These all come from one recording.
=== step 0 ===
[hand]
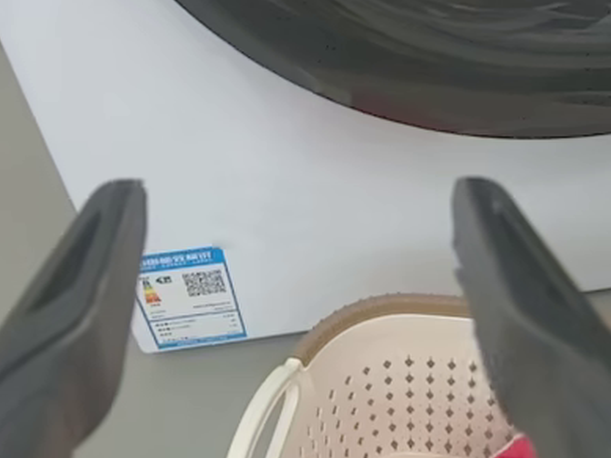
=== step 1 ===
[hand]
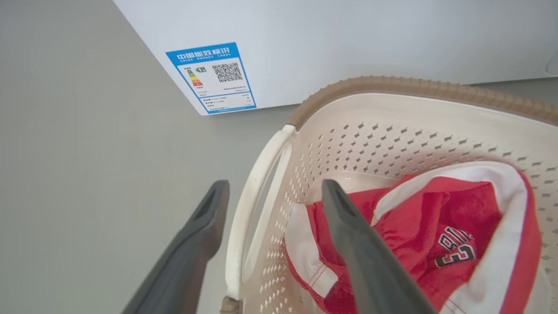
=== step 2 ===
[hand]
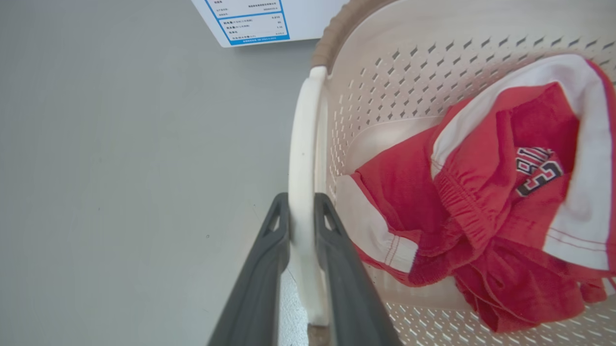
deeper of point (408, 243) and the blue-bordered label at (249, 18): The blue-bordered label at (249, 18)
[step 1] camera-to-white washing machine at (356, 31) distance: 0.22 meters
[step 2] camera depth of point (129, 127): 0.33 meters
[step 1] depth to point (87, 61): 0.46 meters
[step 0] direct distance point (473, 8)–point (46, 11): 0.21 meters
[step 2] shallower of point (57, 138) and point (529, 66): Point (529, 66)
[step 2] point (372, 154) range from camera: 0.24 meters
